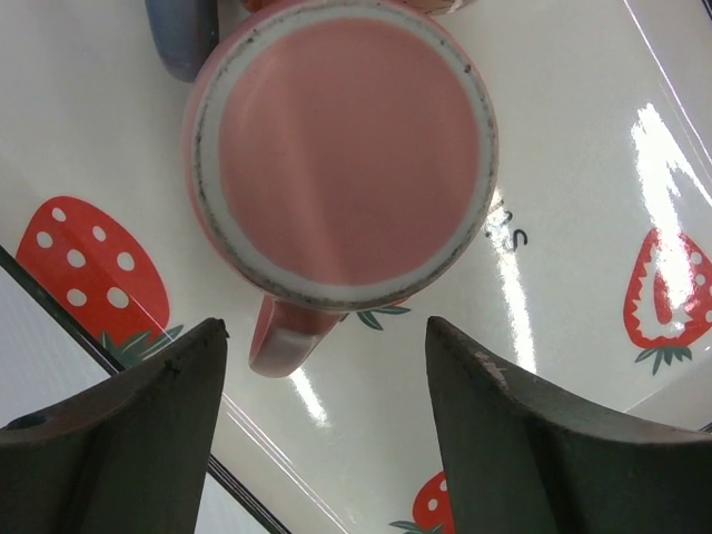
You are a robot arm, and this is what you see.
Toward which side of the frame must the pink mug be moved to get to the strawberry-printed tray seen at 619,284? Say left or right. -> Right
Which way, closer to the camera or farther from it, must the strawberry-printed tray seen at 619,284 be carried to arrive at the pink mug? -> Closer
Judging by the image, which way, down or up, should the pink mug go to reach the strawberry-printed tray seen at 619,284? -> Down
